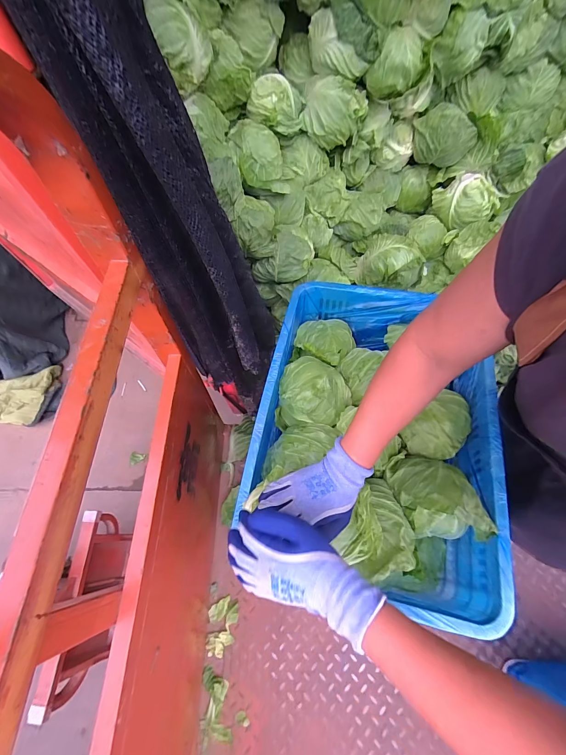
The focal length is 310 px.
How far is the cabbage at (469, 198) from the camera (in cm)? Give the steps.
Edges: (431, 212), (497, 190)
Physical size ≈ 21.6 cm
Apparent size = √((497 − 431)² + (212 − 190)²) = 70 px
Depth = focal length × physical size ÷ apparent size = 310 × 21.6 ÷ 70 = 95.7 cm
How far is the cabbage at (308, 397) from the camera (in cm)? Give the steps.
Edges: (278, 392), (350, 392)
Physical size ≈ 16.0 cm
Apparent size = 350 − 278 = 72 px
Depth = focal length × physical size ÷ apparent size = 310 × 16.0 ÷ 72 = 68.9 cm
